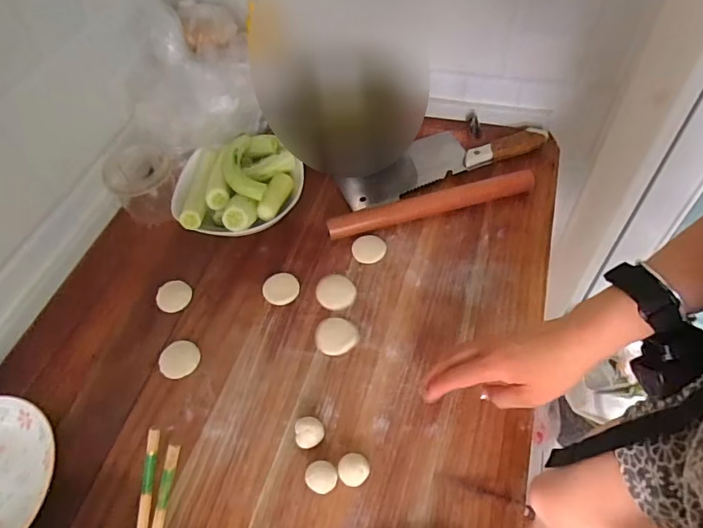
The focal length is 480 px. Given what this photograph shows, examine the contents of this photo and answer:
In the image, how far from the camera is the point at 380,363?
1.759 ft

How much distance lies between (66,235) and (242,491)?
416 mm

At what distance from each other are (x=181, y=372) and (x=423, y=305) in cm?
28.7

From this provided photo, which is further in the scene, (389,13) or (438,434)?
(389,13)

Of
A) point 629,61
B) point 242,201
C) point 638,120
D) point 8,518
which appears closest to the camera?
point 8,518

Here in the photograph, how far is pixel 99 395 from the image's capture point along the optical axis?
0.53 metres

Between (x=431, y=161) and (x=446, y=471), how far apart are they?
431 mm

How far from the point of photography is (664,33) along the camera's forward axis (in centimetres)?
62.8

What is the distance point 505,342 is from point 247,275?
0.34 m

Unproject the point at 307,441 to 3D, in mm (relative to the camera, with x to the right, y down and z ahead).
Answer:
(-43, 174, 475)

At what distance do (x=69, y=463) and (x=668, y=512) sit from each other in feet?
1.99

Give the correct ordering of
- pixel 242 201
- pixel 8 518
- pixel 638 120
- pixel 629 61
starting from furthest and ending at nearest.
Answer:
pixel 638 120 → pixel 629 61 → pixel 242 201 → pixel 8 518

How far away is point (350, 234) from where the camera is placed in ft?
2.09

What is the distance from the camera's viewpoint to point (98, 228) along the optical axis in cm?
68.3

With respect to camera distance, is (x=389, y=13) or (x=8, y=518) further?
(x=389, y=13)

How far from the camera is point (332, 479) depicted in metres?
0.46

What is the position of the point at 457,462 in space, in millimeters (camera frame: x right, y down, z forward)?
(103, 191, 466)

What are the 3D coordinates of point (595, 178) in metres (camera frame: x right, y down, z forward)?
(0.424, -0.147, 0.839)

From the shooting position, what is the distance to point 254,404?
0.52 metres

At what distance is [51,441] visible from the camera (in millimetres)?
494

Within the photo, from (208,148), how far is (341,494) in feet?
1.58

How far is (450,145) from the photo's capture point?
728mm

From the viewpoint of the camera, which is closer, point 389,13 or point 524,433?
point 524,433
